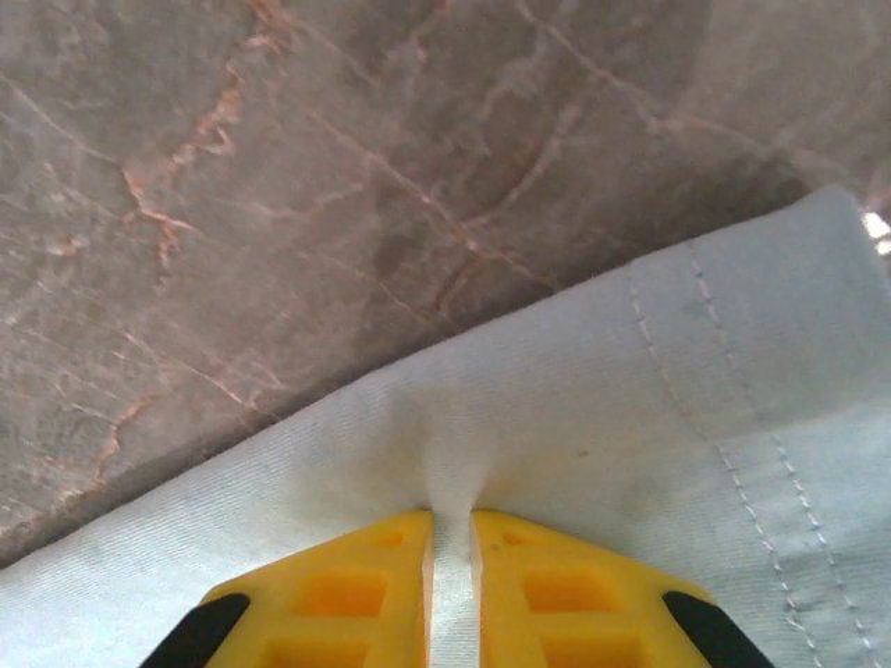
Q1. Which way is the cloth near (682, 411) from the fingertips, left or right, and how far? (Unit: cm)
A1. 3.0 right

